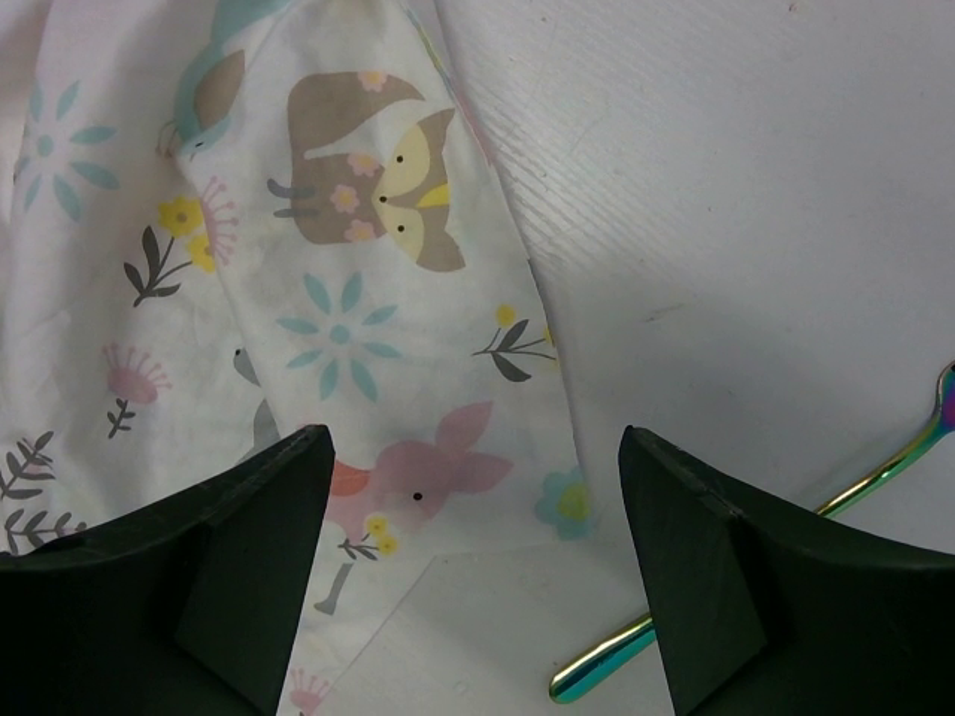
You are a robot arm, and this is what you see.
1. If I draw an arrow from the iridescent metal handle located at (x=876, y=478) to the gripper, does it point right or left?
Left
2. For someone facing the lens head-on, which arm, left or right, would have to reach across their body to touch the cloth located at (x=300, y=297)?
Left
